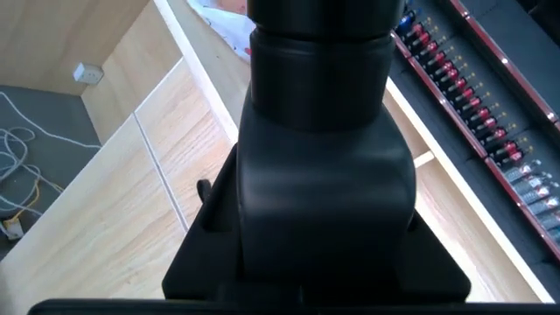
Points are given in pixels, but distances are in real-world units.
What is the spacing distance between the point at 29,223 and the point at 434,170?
49.43 inches

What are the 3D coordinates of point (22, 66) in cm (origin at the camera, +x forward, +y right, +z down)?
(111.3, -99.5, -35.5)

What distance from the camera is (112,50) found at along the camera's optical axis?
125.5cm

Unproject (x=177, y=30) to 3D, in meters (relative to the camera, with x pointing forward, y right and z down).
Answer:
(0.380, -0.135, -0.169)

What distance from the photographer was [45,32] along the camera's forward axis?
3.457ft

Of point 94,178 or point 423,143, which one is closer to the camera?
point 94,178

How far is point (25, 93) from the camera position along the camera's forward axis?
120.8 centimetres

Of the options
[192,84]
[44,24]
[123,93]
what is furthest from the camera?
[123,93]

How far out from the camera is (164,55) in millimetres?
1112

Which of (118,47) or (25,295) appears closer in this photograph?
(25,295)

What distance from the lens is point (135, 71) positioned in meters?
1.196

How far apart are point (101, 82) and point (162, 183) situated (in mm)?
1189

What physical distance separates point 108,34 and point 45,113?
17.08 inches

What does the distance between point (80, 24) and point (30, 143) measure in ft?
1.640

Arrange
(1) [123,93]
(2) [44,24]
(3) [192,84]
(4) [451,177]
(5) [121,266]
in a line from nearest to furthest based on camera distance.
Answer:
(3) [192,84]
(5) [121,266]
(4) [451,177]
(2) [44,24]
(1) [123,93]

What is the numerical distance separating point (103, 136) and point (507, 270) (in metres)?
1.516

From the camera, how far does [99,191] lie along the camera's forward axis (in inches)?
18.38

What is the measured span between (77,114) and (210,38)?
1.210m

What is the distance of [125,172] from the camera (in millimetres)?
427

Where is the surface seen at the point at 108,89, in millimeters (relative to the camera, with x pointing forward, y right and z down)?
(1284, -765, -304)

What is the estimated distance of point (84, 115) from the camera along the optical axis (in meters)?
1.344

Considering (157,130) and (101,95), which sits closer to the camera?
(157,130)

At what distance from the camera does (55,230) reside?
1.825ft
